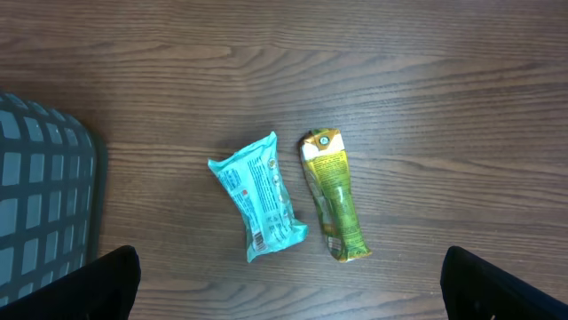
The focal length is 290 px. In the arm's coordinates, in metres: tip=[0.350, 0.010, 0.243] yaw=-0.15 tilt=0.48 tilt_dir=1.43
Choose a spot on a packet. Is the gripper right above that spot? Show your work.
Packet: at (247, 173)
Going straight down, the gripper lands at: (285, 196)
Error right in the picture ≈ -0.043 m
Error up in the picture ≈ 0.024 m
Picture right, in the arm's axes = (cos(yaw), sin(yaw)) = (cos(-0.15), sin(-0.15)) = (0.989, -0.149)
Picture up, in the arm's axes = (-sin(yaw), cos(yaw)) = (0.149, 0.989)
Move = error right · picture right + error up · picture up = -0.043 · (0.989, -0.149) + 0.024 · (0.149, 0.989) = (-0.039, 0.030) m
New position = tip + move = (0.350, 0.010) + (-0.039, 0.030) = (0.311, 0.040) m
Distance to move = √((-0.039)² + 0.030²) = 0.049 m
Lined up (within 0.02 m)? 0.049 ≥ 0.02, so no
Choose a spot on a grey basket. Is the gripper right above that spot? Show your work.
Grey basket: at (48, 145)
Going straight down, the gripper lands at: (285, 196)
Error right in the picture ≈ -0.197 m
Error up in the picture ≈ 0.048 m
Picture right, in the arm's axes = (cos(yaw), sin(yaw)) = (cos(-0.15), sin(-0.15)) = (0.989, -0.149)
Picture up, in the arm's axes = (-sin(yaw), cos(yaw)) = (0.149, 0.989)
Move = error right · picture right + error up · picture up = -0.197 · (0.989, -0.149) + 0.048 · (0.149, 0.989) = (-0.188, 0.077) m
New position = tip + move = (0.350, 0.010) + (-0.188, 0.077) = (0.162, 0.087) m
Distance to move = √((-0.188)² + 0.077²) = 0.203 m
Lined up (within 0.02 m)? 0.203 ≥ 0.02, so no
